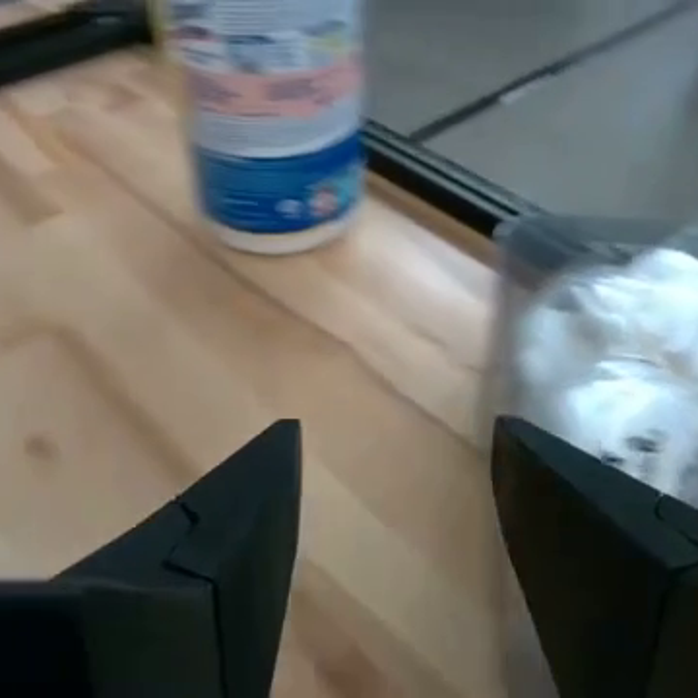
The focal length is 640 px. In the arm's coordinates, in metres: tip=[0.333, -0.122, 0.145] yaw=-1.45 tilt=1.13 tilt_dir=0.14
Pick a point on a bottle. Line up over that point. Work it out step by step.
Bottle: pixel (268, 51)
Spot straight below the gripper: below the picture
Error right in the picture ≈ -0.050 m
Error up in the picture ≈ 0.241 m
Picture right, in the arm's axes = (cos(yaw), sin(yaw)) = (cos(-1.45), sin(-1.45)) = (0.121, -0.993)
Picture up, in the arm's axes = (-sin(yaw), cos(yaw)) = (0.993, 0.121)
Move = error right × picture right + error up × picture up = -0.050 × (0.121, -0.993) + 0.241 × (0.993, 0.121) = (0.233, 0.079) m
Goal = tip + move = (0.333, -0.122) + (0.233, 0.079) = (0.566, -0.043) m
Length of the move = √(0.233² + 0.079²) = 0.246 m
Lined up to begin with (within 0.02 m)? 0.246 ≥ 0.02, so no
